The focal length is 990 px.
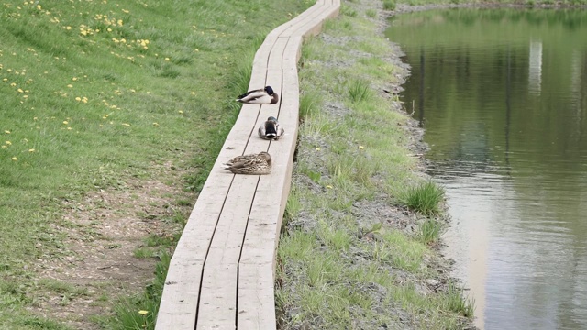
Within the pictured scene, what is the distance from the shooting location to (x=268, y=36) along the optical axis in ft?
66.0

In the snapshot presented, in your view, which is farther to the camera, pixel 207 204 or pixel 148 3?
pixel 148 3

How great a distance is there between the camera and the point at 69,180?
32.7 ft

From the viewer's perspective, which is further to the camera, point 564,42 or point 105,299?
point 564,42

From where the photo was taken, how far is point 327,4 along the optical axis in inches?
1184

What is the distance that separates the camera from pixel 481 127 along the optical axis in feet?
55.9

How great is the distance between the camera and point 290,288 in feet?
24.9

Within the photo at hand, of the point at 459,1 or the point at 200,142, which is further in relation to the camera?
the point at 459,1

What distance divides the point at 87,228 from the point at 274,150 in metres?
2.17

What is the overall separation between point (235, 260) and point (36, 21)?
10.1 metres

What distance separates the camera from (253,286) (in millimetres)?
6301

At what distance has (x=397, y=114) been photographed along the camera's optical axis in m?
17.8

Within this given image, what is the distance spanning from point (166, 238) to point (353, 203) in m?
2.83

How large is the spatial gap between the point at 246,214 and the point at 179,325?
2241 millimetres

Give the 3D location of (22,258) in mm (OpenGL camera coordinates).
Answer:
(-2191, -753, -7969)

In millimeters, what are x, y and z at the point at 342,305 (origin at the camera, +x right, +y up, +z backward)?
(372, -1066, -7465)

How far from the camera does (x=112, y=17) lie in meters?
18.3

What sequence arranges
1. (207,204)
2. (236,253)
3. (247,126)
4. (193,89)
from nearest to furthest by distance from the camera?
(236,253) < (207,204) < (247,126) < (193,89)

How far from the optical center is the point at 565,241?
1060cm

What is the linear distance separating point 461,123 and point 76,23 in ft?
22.8

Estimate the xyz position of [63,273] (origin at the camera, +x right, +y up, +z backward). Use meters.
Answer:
(-1.84, -0.87, -7.91)

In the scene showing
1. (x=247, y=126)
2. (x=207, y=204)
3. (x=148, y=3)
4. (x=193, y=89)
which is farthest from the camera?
(x=148, y=3)

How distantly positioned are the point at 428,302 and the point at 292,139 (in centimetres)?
293
